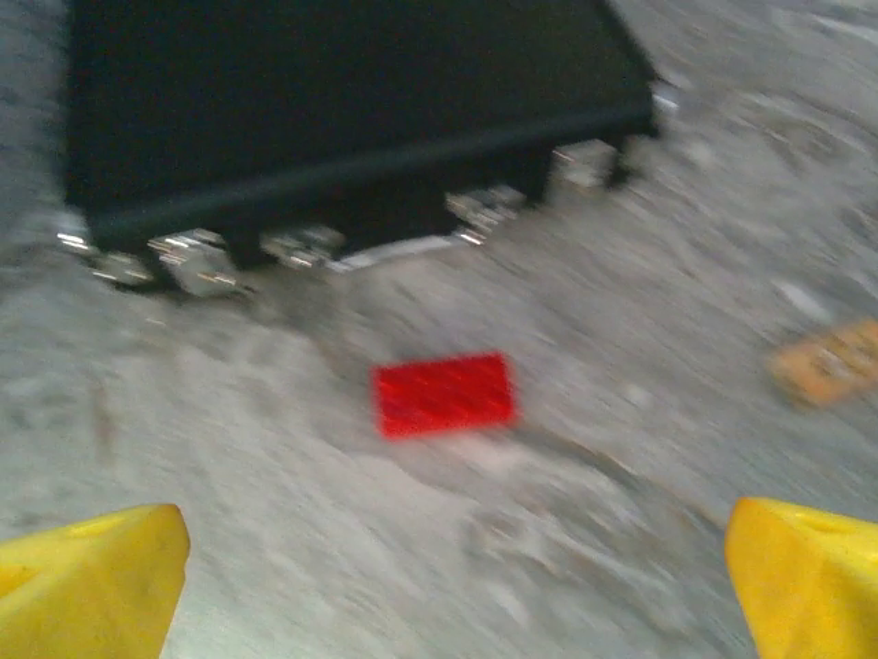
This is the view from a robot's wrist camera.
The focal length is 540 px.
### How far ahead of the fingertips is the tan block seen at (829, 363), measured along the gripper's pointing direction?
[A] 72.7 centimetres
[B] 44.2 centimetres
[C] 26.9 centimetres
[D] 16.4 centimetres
[D] 16.4 centimetres

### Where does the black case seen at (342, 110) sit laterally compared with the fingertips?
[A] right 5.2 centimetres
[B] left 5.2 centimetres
[B] left 5.2 centimetres

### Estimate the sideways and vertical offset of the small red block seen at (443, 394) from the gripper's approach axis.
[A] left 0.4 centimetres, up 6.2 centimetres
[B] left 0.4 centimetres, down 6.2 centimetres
[B] left 0.4 centimetres, down 6.2 centimetres

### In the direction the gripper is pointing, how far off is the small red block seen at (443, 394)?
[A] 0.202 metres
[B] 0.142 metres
[B] 0.142 metres

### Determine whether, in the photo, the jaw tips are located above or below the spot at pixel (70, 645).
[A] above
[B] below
[A] above

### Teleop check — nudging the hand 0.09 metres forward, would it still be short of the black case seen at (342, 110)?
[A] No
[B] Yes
[B] Yes

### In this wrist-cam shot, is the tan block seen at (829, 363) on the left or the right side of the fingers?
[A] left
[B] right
[B] right

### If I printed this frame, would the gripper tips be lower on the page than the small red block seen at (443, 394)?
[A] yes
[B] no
[A] yes

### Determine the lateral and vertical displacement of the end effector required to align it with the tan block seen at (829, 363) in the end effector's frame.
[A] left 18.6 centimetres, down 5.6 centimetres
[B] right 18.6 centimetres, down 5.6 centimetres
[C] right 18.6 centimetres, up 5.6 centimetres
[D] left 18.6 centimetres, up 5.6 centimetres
[B] right 18.6 centimetres, down 5.6 centimetres

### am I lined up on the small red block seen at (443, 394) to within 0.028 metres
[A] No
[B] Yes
[A] No

